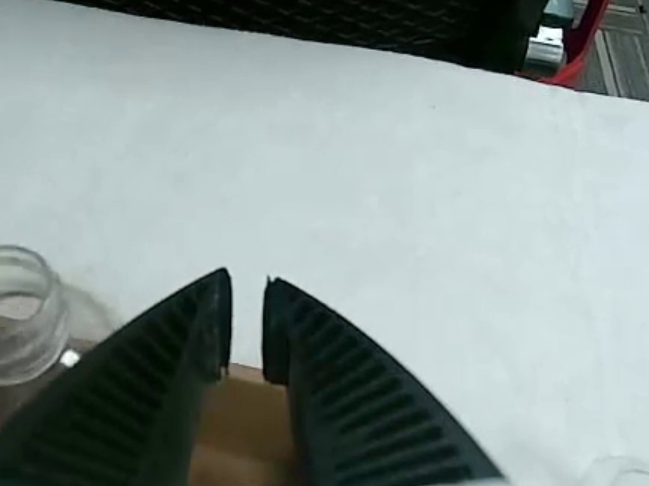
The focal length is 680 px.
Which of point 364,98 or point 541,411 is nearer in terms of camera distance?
point 541,411

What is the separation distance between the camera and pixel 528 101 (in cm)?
34.7

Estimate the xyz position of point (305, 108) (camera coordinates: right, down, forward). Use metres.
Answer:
(-0.009, -0.064, 0.318)

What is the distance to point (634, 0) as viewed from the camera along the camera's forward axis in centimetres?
175.7

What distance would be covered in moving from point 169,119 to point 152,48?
51 mm

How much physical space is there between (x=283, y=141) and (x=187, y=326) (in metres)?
0.192

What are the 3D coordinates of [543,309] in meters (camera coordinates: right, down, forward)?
(0.084, 0.026, 0.270)

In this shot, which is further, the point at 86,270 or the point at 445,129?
the point at 445,129

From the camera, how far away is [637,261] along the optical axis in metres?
0.293

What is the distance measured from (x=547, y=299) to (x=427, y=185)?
6.9 cm

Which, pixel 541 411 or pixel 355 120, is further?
pixel 355 120

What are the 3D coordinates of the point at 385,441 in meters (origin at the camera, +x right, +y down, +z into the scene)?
(0.008, 0.027, 0.094)

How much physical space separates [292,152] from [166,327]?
191 millimetres

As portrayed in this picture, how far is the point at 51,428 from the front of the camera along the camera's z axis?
0.092 m

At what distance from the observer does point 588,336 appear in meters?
0.265

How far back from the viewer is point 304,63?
0.339 meters

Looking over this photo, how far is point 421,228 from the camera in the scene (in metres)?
0.285

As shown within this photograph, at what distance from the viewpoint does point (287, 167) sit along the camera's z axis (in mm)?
294

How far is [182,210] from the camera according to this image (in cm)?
27.1

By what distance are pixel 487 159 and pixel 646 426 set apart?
0.129 meters

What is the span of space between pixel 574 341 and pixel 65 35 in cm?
26.9
